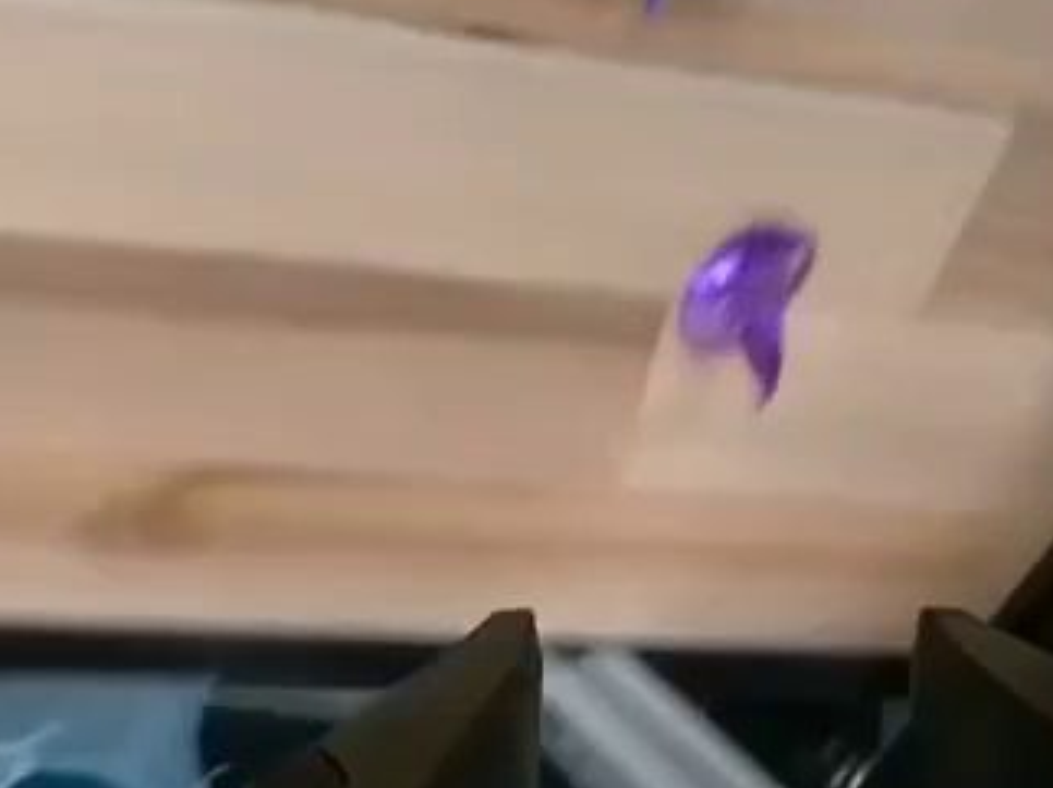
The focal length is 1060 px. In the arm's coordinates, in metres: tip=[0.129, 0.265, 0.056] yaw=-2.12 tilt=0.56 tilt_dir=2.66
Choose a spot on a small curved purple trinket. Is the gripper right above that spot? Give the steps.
Small curved purple trinket: at (747, 276)
Spot straight below the gripper: (703, 266)
Error right in the image ≈ 0.007 m
Error up in the image ≈ -0.002 m
Image right, in the arm's axes = (cos(yaw), sin(yaw)) = (cos(-2.12), sin(-2.12)) = (-0.522, -0.853)
Image up, in the arm's axes = (-sin(yaw), cos(yaw)) = (0.853, -0.522)
Move = error right × image right + error up × image up = 0.007 × (-0.522, -0.853) + (-0.002) × (0.853, -0.522) = (-0.005, -0.005) m
New position = tip + move = (0.129, 0.265) + (-0.005, -0.005) = (0.124, 0.260) m
Distance to move = √((-0.005)² + (-0.005)²) = 0.007 m
Lined up (within 0.02 m)? 0.007 < 0.02, so yes
